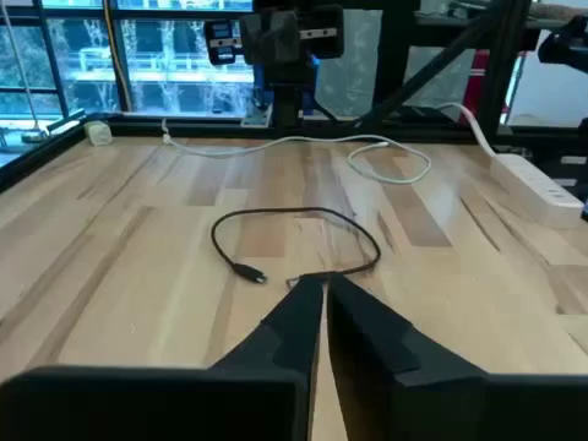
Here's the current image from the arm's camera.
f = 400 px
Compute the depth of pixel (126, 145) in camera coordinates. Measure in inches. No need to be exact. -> 28
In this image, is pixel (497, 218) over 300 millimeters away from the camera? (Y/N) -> Y
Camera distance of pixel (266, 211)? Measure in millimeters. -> 487
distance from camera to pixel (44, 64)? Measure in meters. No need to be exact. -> 2.95
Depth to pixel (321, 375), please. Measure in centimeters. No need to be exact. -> 27
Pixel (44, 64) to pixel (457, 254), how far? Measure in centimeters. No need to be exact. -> 348
